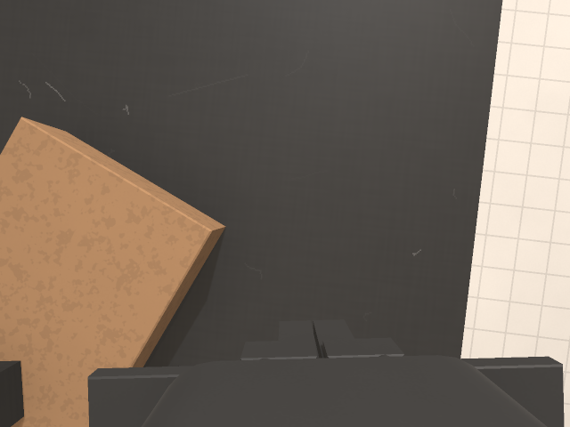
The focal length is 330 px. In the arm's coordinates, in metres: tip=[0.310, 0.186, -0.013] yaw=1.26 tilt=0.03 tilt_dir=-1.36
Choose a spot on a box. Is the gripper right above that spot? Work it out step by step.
Box: pixel (85, 267)
Going straight down, the gripper lands at: (307, 308)
Error right in the image ≈ -0.105 m
Error up in the image ≈ 0.032 m
Image right, in the arm's axes = (cos(yaw), sin(yaw)) = (cos(1.26), sin(1.26)) = (0.306, 0.952)
Image up, in the arm's axes = (-sin(yaw), cos(yaw)) = (-0.952, 0.306)
Move = error right × image right + error up × image up = -0.105 × (0.306, 0.952) + 0.032 × (-0.952, 0.306) = (-0.063, -0.090) m
Goal = tip + move = (0.310, 0.186) + (-0.063, -0.090) = (0.247, 0.096) m
Distance to move = √((-0.063)² + (-0.090)²) = 0.110 m
Lined up (within 0.02 m)? 0.110 ≥ 0.02, so no
